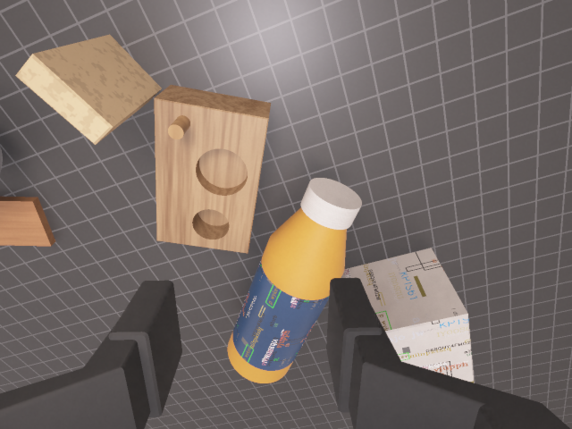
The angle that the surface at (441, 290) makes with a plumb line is 0°.
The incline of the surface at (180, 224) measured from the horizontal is 0°.
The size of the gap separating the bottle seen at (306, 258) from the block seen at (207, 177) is 0.01m.
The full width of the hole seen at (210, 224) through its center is 0.02m.
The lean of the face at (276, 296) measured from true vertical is 60°.
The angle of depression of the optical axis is 58°.
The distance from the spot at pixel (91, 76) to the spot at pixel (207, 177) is 0.07m.
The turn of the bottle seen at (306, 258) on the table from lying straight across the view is 71°.
